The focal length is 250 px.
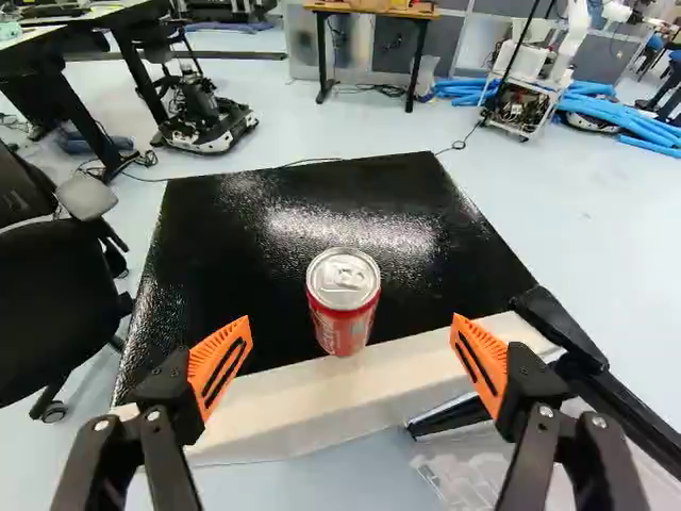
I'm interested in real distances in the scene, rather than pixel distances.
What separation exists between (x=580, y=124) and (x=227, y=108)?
10.785 feet

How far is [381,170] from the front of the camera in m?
0.45

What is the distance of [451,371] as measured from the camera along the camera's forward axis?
0.809ft

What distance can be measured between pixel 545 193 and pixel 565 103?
1.39 m

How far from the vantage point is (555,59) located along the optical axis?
190.5 centimetres

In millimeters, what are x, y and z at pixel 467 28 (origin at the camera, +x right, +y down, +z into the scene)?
(1118, -2249, 2375)

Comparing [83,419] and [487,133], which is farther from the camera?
[487,133]

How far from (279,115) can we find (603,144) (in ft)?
10.14

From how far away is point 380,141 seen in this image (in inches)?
85.91

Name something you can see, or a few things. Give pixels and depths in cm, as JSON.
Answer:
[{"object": "silver lid", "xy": [343, 302], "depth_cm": 18.3}]

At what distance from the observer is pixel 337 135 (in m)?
2.19

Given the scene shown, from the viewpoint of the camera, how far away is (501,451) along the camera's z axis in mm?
877

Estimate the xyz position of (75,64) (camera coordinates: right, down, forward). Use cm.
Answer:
(-353.8, -256.8, 308.2)

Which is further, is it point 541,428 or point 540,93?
point 540,93

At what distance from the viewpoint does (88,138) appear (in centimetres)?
151.4

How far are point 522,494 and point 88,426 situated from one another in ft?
0.52

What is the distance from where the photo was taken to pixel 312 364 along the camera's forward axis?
9.69 inches

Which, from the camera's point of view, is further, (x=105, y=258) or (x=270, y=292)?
(x=105, y=258)
